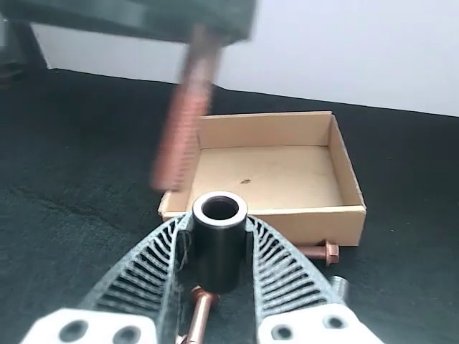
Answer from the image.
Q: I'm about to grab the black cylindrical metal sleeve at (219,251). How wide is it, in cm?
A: 2.0
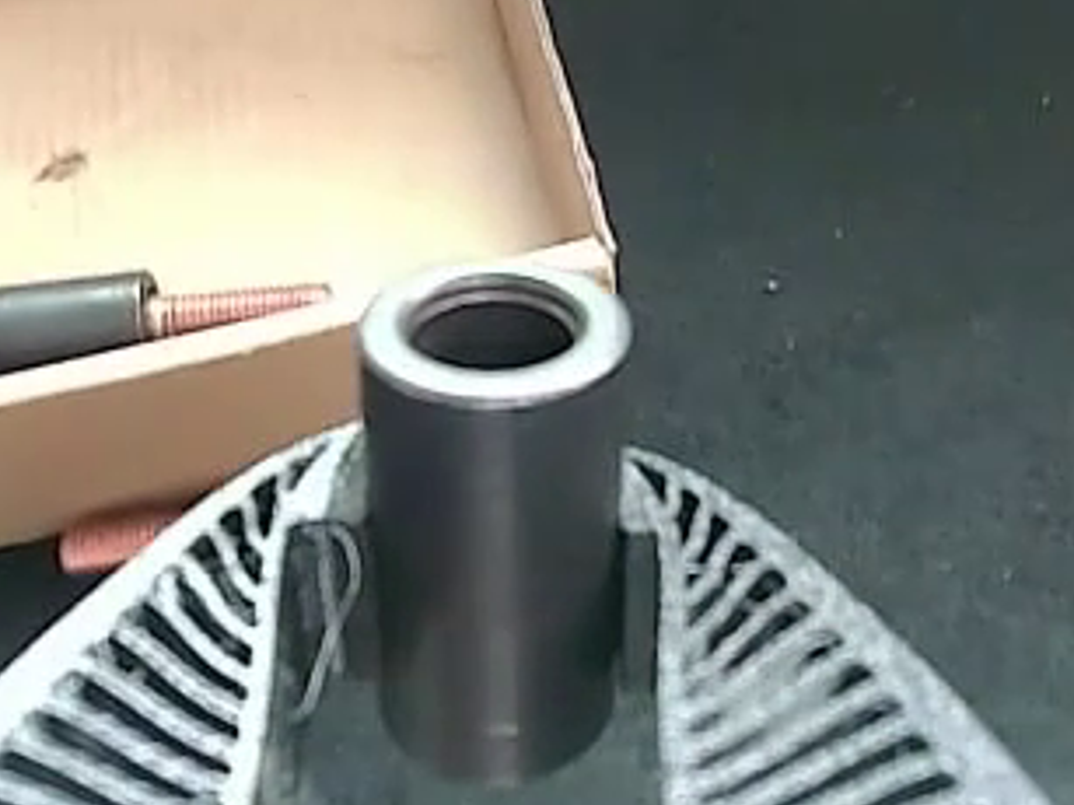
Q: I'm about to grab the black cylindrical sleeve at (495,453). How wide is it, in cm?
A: 1.8
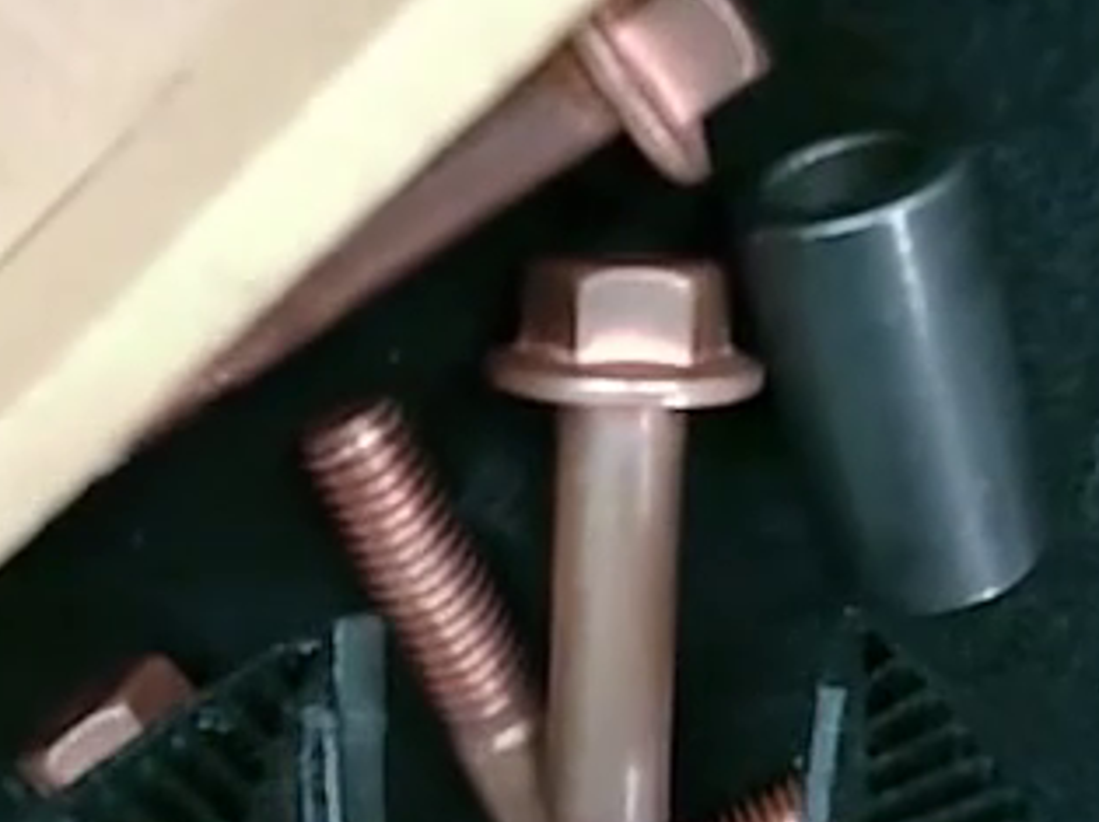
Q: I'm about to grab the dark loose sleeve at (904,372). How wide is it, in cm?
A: 1.8
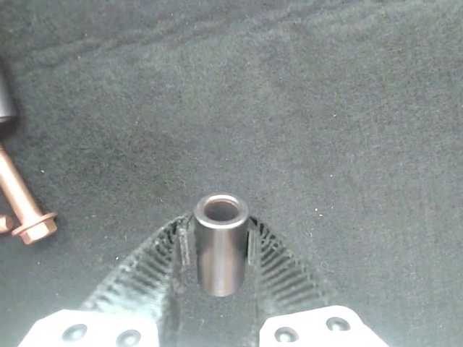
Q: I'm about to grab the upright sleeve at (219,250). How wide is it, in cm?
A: 1.9
